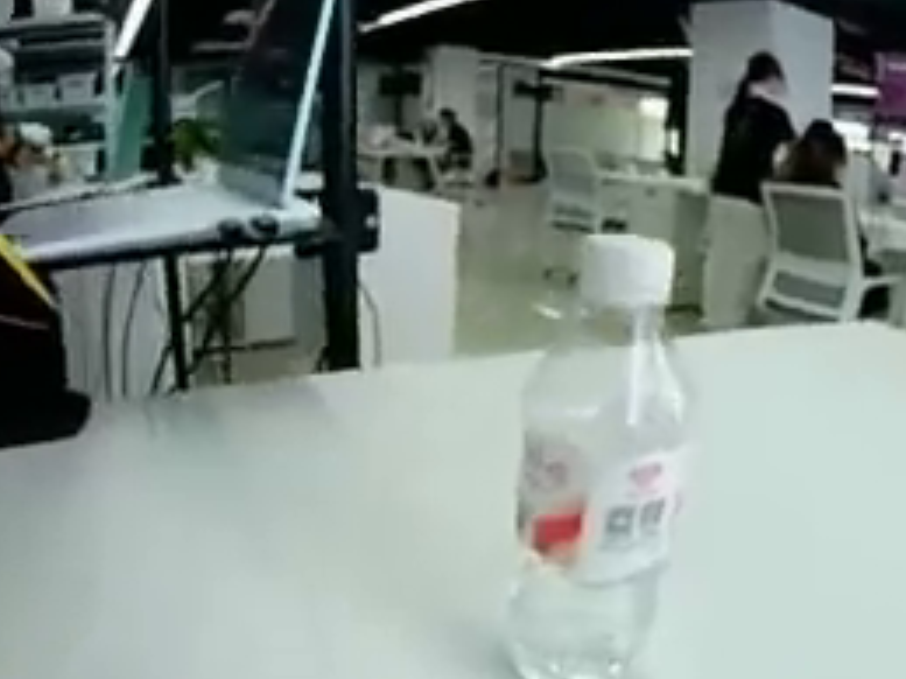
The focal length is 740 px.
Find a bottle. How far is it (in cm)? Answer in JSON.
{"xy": [603, 404], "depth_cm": 23.4}
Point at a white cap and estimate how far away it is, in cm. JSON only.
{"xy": [624, 264], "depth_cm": 22.6}
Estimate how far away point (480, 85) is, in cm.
536.3
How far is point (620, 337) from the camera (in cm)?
23.4
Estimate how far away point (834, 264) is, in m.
2.414
